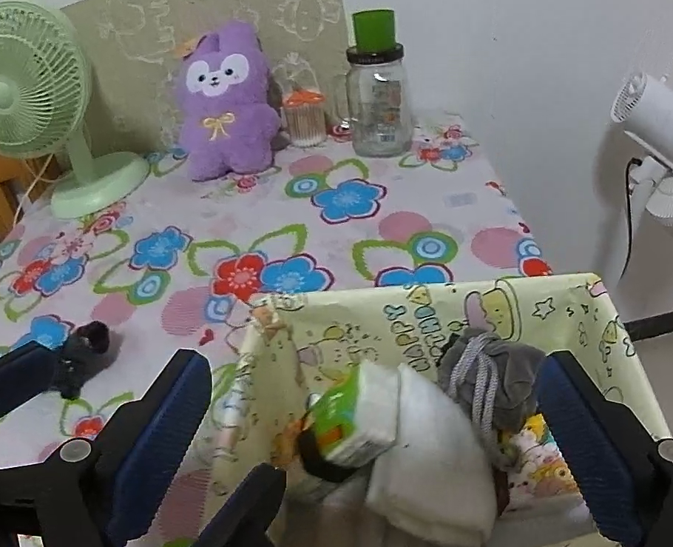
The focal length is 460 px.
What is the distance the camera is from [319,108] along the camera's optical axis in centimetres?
60.9

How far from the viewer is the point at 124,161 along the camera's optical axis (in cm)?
64.6

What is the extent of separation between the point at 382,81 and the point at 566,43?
0.348 m

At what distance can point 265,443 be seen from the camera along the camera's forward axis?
0.214m

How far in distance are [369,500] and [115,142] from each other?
0.727 m

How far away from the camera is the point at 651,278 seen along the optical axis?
97.2cm

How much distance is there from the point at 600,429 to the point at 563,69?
2.382ft

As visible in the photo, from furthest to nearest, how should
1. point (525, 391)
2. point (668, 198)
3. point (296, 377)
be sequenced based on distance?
1. point (668, 198)
2. point (296, 377)
3. point (525, 391)

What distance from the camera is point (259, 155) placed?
581mm

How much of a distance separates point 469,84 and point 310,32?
0.259m

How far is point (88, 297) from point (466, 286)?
0.388 meters

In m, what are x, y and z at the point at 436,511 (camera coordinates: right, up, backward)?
(0.043, -0.110, -0.185)

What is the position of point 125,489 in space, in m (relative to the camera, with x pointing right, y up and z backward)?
(-0.039, -0.040, -0.070)

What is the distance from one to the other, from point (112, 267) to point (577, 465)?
492 millimetres

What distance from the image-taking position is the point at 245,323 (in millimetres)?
379

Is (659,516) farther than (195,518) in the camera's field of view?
No

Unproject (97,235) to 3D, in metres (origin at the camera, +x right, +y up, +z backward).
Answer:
(-0.309, 0.043, -0.529)

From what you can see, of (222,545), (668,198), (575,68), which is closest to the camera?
(222,545)

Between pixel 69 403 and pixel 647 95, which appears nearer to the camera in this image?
pixel 69 403

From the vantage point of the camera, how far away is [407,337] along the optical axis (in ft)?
0.835

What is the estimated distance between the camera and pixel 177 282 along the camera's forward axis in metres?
0.433

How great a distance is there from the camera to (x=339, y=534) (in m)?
0.211

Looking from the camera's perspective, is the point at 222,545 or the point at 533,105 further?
the point at 533,105
